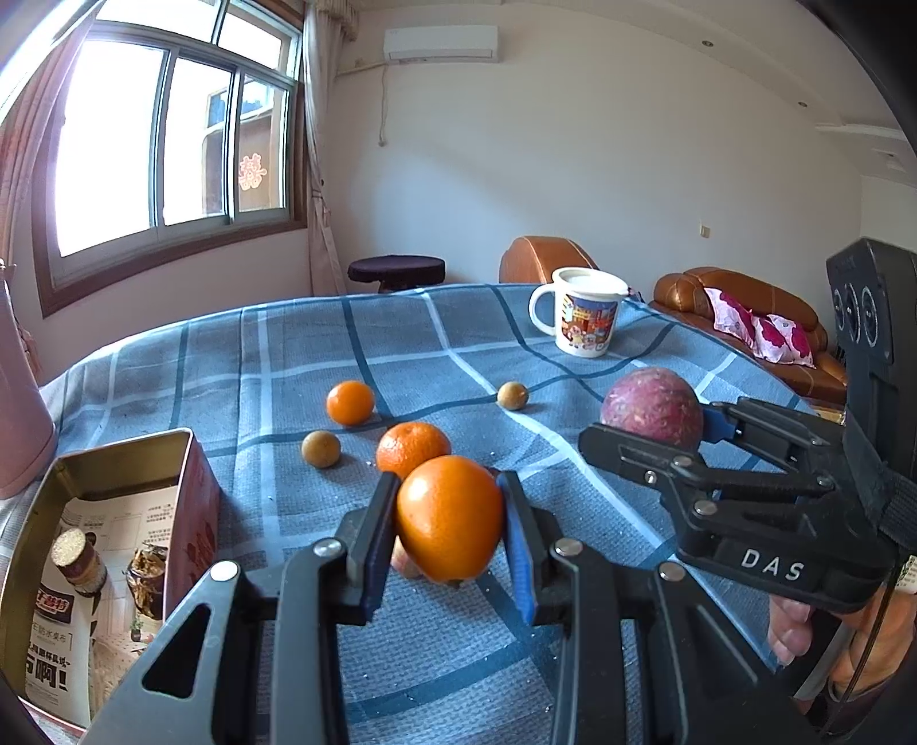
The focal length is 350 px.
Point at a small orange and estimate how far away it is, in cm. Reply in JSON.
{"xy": [450, 502], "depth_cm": 9.2}
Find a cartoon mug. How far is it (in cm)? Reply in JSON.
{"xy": [587, 295], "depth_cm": 37.0}
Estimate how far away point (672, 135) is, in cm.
166.8
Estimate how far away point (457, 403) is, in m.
0.313
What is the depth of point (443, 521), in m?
0.089
